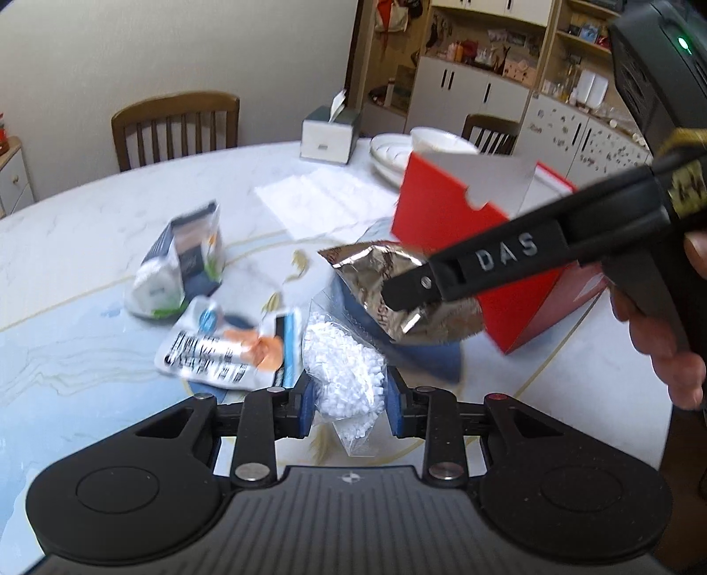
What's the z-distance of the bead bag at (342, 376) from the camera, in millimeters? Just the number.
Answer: 140
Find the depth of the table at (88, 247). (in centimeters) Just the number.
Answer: 31.0
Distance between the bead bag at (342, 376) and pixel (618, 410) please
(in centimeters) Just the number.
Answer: 32.0
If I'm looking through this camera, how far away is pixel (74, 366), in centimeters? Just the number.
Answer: 20.3
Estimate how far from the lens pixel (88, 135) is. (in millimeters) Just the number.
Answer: 751
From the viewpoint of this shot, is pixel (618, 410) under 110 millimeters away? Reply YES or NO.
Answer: NO
